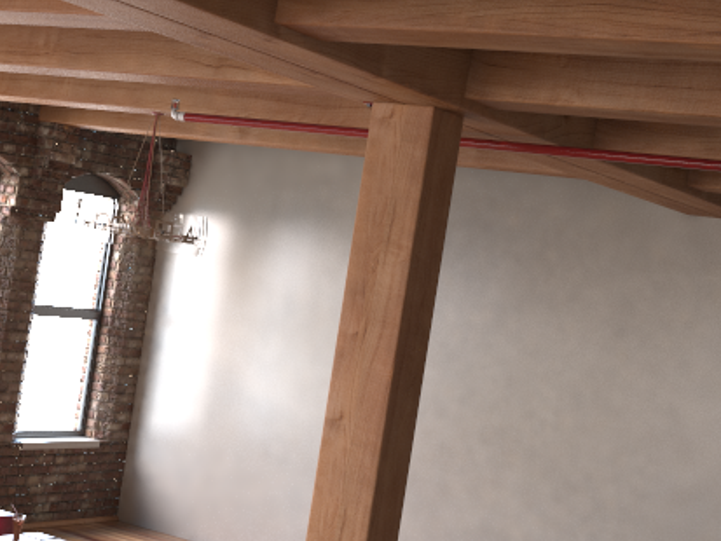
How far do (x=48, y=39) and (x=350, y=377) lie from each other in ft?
7.80

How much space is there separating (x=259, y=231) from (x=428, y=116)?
604 centimetres

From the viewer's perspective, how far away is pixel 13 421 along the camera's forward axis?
37.9 feet

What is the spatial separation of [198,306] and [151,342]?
558 millimetres

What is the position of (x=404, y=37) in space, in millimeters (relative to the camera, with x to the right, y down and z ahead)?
(137, -750, 5037)

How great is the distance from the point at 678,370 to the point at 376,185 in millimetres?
4735

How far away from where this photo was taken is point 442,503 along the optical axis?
11443 millimetres

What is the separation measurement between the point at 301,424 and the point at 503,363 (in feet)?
5.78

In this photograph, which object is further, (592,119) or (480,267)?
(480,267)

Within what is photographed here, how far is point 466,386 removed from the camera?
11.4 m

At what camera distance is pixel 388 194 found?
653cm

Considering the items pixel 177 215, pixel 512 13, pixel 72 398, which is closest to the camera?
pixel 512 13

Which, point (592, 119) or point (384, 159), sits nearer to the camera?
point (384, 159)

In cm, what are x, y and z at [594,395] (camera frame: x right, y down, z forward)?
(162, 87, 1096)

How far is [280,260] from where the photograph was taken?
12.3 m

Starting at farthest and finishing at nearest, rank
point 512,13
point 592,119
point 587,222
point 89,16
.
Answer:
point 587,222
point 592,119
point 89,16
point 512,13

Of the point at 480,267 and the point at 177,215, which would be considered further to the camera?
the point at 480,267

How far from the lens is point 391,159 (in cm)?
654

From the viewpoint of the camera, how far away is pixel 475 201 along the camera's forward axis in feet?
37.7

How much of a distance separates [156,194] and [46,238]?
1085 mm

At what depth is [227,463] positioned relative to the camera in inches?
487

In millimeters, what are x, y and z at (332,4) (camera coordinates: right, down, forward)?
(-93, -856, 5013)

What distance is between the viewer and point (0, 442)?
11.5 metres
